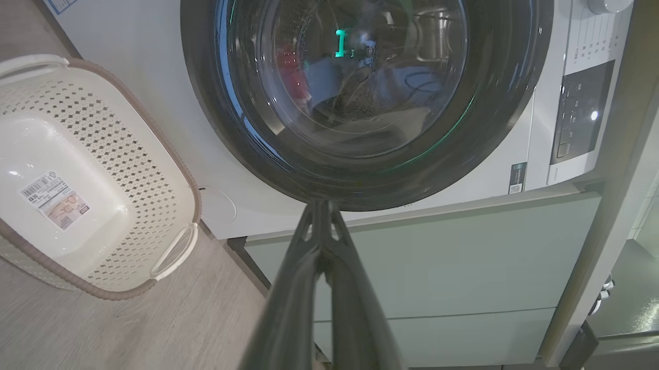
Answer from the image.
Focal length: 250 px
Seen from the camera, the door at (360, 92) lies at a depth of forty-two centimetres.
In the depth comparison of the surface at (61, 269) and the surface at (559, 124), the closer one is the surface at (61, 269).
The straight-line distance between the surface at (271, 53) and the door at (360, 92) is fifteen centimetres.
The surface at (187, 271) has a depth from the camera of fifty-nine centimetres.
